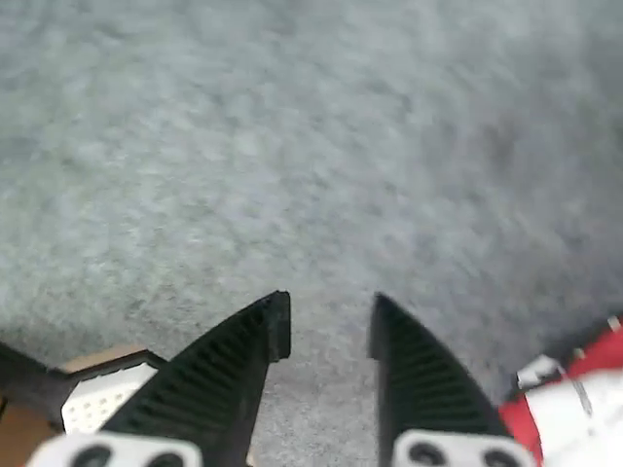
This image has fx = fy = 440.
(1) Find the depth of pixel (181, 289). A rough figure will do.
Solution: 23 centimetres.
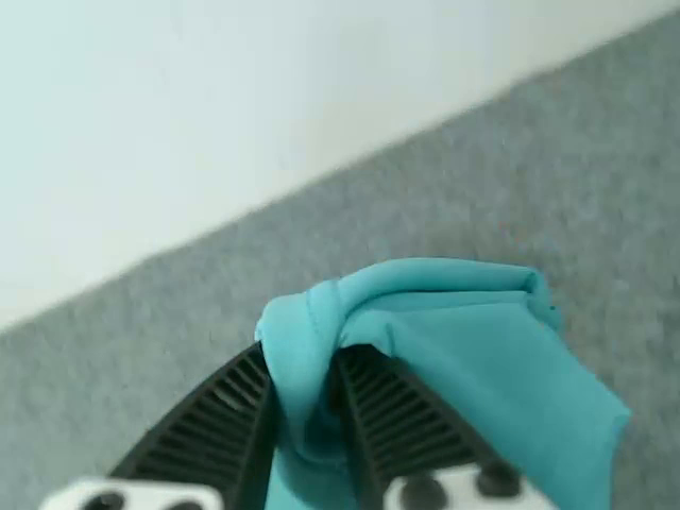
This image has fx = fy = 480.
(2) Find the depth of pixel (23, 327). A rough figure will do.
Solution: 46 centimetres.
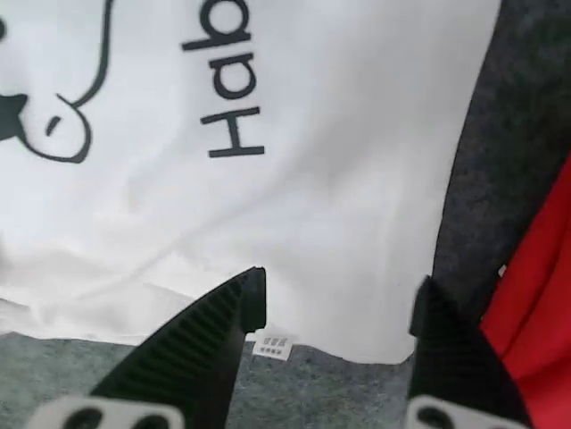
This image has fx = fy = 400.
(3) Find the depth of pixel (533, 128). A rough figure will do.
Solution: 14 centimetres.
